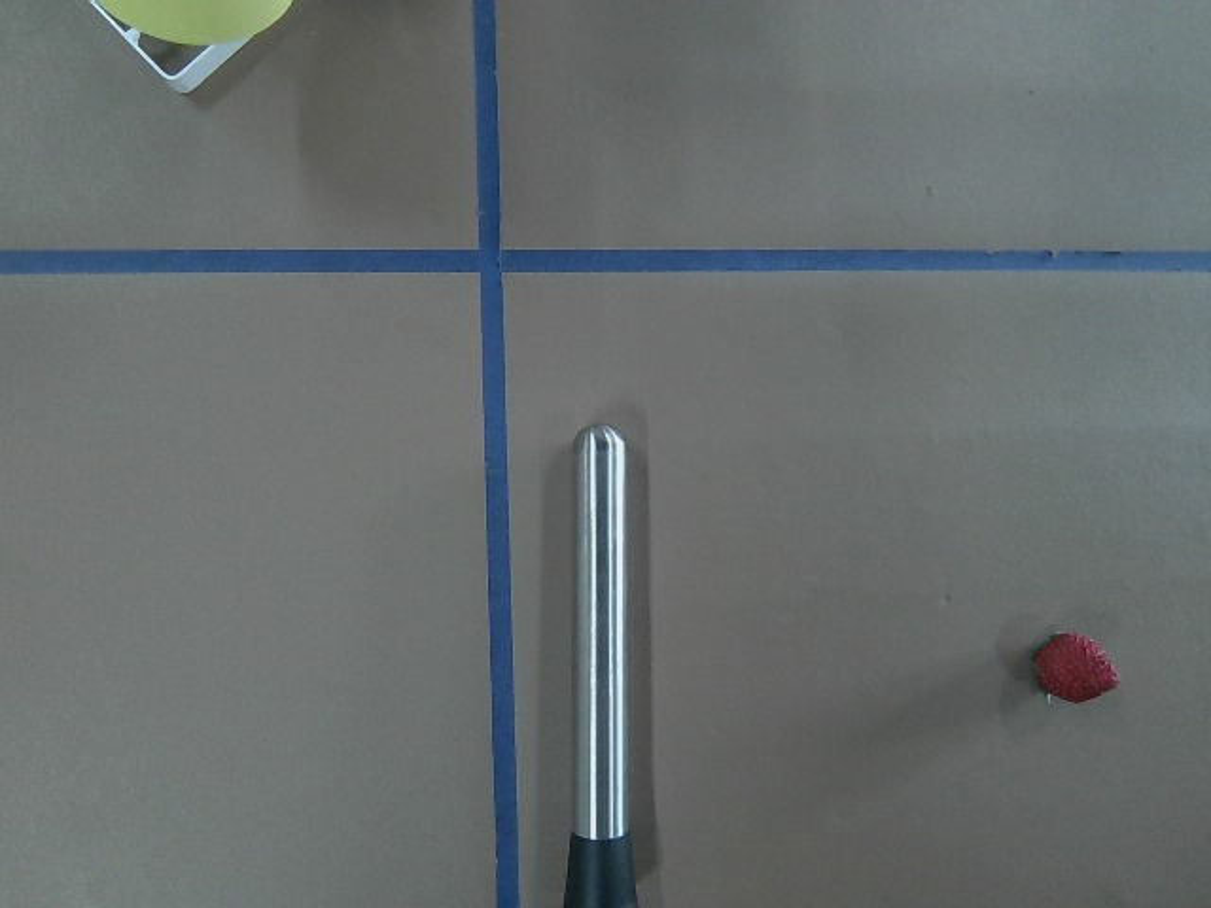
### Width across the metal rod at (598, 670), please.
[A] 1.0 centimetres
[B] 2.1 centimetres
[B] 2.1 centimetres

### Looking at this picture, how long is the metal rod at (598, 670)?
[A] 17.3 centimetres
[B] 9.5 centimetres
[A] 17.3 centimetres

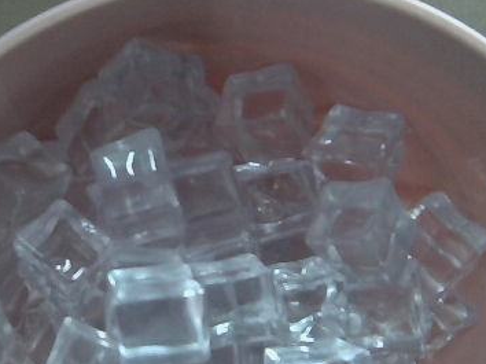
### Width across the ice at (356, 146), please.
[A] 12.6 centimetres
[B] 2.7 centimetres
[C] 5.9 centimetres
[B] 2.7 centimetres

